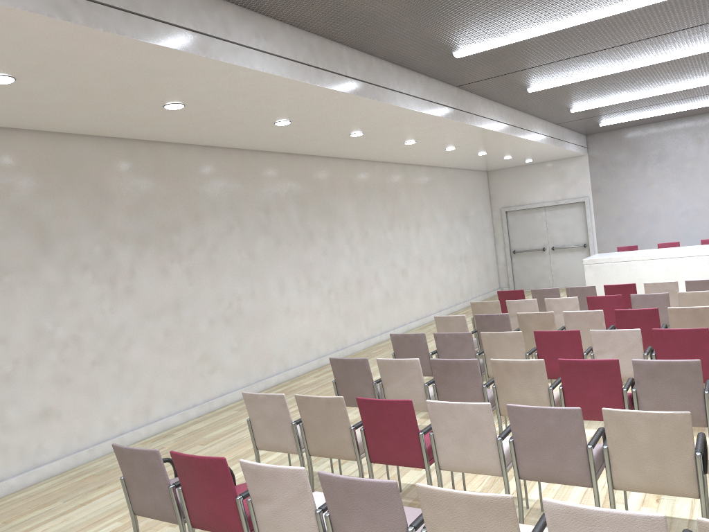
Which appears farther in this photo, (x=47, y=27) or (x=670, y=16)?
(x=670, y=16)

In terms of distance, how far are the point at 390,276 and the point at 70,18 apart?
918 centimetres

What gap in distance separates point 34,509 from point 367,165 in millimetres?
8327

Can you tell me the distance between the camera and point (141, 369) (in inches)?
284

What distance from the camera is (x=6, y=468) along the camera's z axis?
5852mm

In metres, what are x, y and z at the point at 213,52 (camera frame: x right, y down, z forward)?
(-1.08, -1.64, 4.71)

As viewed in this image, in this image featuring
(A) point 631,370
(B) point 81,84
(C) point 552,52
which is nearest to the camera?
(B) point 81,84

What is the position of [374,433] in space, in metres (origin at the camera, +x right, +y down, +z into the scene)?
(0.14, 1.18, 4.36)

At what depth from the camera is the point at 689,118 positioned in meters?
14.7

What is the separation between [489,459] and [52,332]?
467 cm

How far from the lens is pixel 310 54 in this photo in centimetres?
580

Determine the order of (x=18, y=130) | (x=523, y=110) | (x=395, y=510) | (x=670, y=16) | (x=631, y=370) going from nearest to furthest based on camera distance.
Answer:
1. (x=395, y=510)
2. (x=631, y=370)
3. (x=18, y=130)
4. (x=670, y=16)
5. (x=523, y=110)

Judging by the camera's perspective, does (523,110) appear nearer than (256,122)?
No

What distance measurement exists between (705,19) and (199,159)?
6316 mm

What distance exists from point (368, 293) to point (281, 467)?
27.8 feet

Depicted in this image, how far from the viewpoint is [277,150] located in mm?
9425

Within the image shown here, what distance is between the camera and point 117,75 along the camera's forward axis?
190 inches

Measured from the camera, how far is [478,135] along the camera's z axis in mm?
10315

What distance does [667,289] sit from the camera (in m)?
8.80

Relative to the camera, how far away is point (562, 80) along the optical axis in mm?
9137

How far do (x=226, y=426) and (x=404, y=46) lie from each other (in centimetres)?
476

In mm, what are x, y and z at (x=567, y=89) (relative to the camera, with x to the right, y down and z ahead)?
(3410, -2842, 9834)
